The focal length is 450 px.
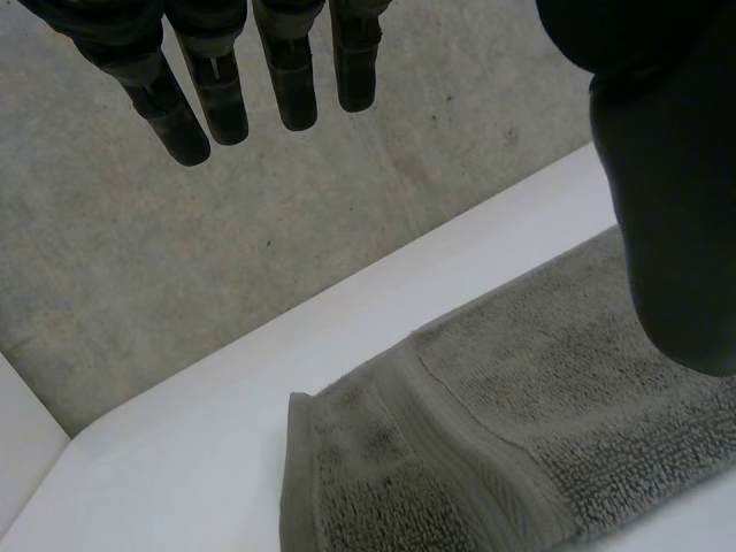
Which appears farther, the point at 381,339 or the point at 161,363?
the point at 161,363

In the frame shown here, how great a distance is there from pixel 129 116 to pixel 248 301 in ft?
0.937

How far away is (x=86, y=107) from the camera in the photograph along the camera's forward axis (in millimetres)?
556

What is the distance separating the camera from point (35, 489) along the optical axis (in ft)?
1.615

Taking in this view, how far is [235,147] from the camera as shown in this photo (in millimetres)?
612

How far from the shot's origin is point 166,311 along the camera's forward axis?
0.621m

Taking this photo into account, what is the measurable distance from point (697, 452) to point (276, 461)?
0.783ft

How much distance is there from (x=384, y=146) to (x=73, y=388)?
0.550 m

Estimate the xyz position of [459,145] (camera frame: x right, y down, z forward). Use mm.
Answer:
(141, -210, 704)

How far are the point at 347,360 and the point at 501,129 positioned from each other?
50.3cm

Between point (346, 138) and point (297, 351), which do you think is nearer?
point (297, 351)

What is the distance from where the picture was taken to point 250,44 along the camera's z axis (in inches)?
23.45

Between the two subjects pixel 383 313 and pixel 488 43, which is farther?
pixel 488 43

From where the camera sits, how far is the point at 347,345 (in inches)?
17.02

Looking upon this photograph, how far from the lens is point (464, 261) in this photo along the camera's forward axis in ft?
1.636

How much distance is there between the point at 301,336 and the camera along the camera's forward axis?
52.4cm

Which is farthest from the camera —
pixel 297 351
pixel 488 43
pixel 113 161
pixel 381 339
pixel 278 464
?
pixel 488 43

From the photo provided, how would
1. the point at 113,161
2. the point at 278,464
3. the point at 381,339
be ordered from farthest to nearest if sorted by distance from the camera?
1. the point at 113,161
2. the point at 381,339
3. the point at 278,464

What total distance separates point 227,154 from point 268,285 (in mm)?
190

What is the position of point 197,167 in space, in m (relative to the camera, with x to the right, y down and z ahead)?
(-0.230, -0.151, 0.602)

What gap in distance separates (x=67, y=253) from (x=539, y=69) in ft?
2.445

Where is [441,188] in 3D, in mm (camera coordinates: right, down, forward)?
(112, -144, 707)

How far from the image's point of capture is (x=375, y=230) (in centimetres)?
68.7
